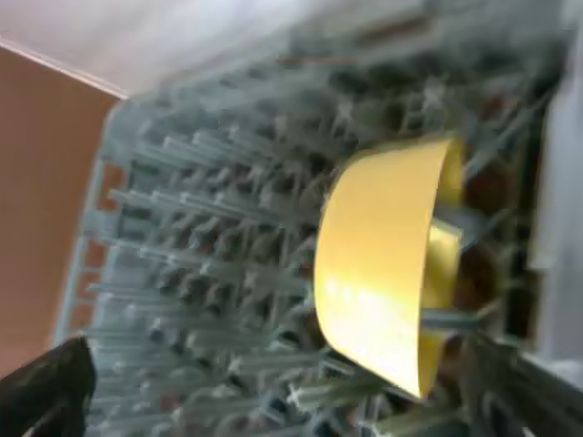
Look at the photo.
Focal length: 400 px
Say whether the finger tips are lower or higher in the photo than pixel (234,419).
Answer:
In the photo, the finger tips appear higher than pixel (234,419).
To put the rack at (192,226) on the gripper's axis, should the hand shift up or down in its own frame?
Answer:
Go down.
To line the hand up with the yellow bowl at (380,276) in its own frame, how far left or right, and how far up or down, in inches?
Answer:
It's 1.6 in right and 0.9 in down.
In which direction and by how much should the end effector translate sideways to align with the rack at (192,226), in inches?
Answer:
Roughly 3.9 in left for the rack at (192,226).
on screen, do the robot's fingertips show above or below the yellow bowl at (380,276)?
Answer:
In the image, the robot's fingertips are below the yellow bowl at (380,276).
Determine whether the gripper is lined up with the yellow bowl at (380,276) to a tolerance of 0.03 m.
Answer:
No
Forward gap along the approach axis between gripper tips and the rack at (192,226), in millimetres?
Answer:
Around 333 mm to go.
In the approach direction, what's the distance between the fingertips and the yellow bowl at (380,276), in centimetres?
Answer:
Something like 6.4 cm.
